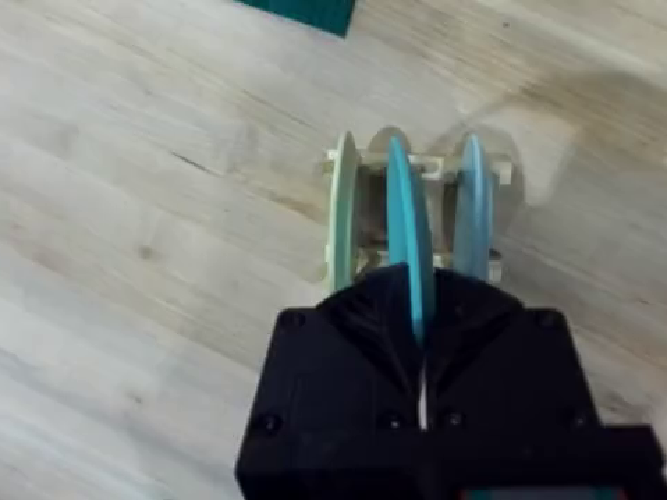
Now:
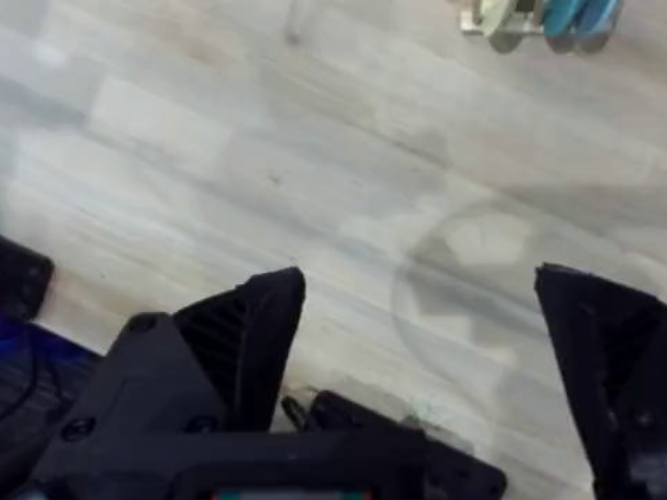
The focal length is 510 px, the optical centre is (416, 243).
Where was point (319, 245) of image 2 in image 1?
[188, 470]
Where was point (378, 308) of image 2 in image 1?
out of view
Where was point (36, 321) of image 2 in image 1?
out of view
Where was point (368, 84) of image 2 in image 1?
[230, 309]
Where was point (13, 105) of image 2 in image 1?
out of view
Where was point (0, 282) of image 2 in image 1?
out of view
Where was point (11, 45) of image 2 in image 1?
out of view
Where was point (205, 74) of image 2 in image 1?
[56, 284]
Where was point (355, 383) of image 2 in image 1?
out of view
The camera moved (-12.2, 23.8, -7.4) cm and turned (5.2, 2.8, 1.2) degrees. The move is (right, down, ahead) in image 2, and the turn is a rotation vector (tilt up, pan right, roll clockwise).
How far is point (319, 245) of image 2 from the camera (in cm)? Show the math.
Match in image 1: (188, 470)
Lens distortion: small
With the camera's turn undone = (188, 470) rotated by (-5.2, -2.8, -1.2) degrees = (151, 540)
Parallax in y = 540 - 245 = 295 px
Pixels from centre = 540 - 243 = 297 px
Depth = (focal length * move down - pixels from centre * move ahead) / parallax = (510 * 23.8 - 297 * (-7.4)) / 295 = (12138 - (-2197.8)) / 295 = 14335.8 / 295 = 48.6 cm
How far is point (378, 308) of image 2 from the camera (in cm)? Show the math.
Match in image 1: out of view, so can't triangulate
Depth ≈ 48.7 cm
